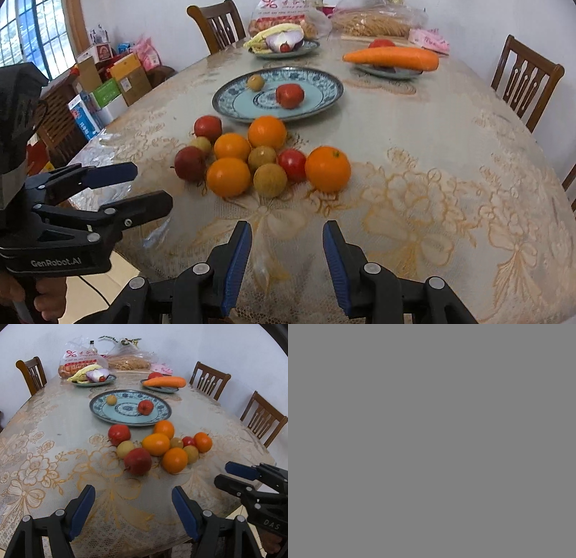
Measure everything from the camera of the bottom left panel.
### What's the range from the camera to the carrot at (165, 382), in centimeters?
40.2 centimeters

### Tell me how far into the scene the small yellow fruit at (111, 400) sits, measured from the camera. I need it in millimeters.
255 millimeters

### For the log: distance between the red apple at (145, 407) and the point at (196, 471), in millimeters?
149 millimeters

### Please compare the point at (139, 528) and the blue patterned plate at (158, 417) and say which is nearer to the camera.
the point at (139, 528)

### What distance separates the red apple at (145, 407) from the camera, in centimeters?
24.2 centimeters

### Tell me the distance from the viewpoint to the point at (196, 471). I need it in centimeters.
17.2 centimeters

